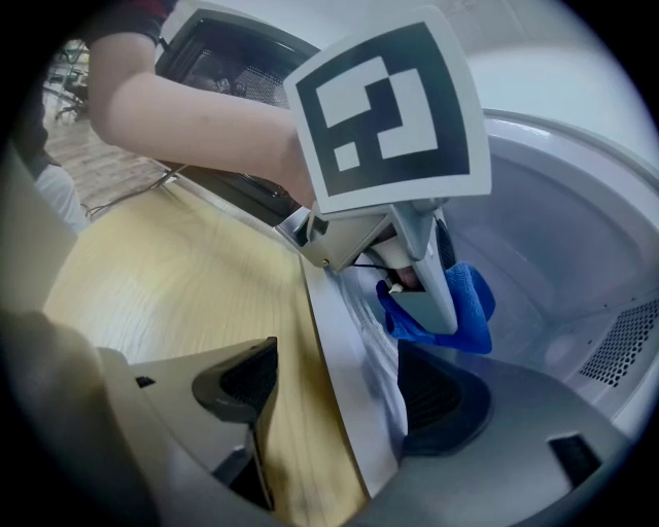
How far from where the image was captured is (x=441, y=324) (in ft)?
0.373

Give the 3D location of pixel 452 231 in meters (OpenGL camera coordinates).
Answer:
(0.276, 0.072, -0.299)

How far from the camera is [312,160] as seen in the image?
71mm

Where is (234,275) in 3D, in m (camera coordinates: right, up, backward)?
(-0.092, -0.012, -0.133)

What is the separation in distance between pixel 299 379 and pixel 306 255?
0.351ft

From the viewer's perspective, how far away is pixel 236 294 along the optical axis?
0.120 metres

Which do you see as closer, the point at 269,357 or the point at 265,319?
the point at 269,357

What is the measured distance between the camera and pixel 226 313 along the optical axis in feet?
0.336

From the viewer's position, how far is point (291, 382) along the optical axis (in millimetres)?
94

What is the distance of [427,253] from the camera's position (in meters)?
0.088

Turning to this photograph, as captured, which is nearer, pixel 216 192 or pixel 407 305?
pixel 407 305

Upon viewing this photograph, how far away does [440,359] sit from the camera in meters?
0.041

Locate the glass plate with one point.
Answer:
(381, 346)

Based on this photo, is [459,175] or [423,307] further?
[423,307]

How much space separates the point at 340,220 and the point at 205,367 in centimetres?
8.8

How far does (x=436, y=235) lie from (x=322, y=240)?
0.088m

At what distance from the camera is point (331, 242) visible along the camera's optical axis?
3.83 inches

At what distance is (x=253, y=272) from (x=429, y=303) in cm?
16.4
